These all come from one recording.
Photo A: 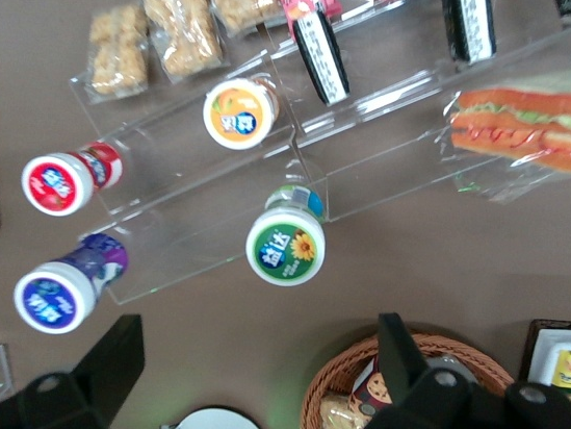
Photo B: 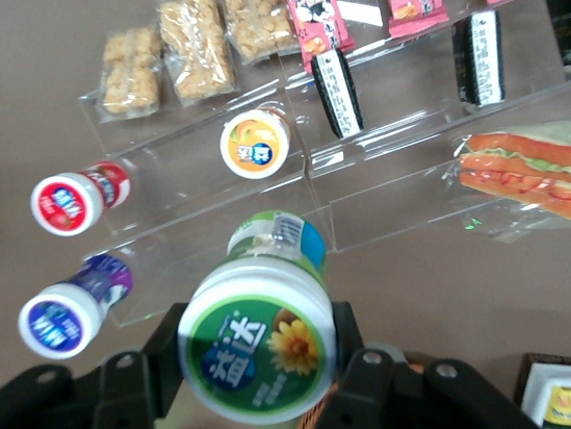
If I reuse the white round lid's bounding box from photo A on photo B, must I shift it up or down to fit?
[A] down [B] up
B
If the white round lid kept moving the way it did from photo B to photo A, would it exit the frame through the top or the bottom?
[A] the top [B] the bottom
B
